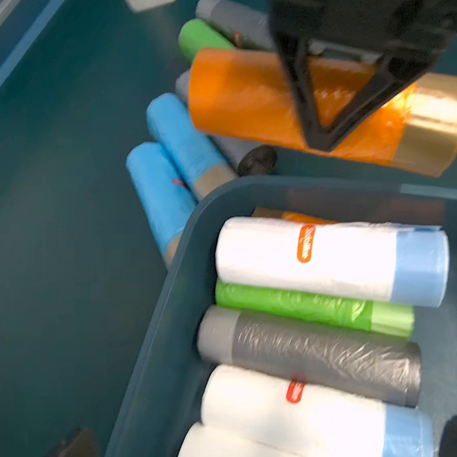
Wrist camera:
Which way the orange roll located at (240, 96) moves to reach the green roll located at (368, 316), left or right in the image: right.
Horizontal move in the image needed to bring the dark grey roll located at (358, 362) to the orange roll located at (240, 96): left.
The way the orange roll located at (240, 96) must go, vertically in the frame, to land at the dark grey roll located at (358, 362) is down.
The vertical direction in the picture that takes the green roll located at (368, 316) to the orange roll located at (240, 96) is up.
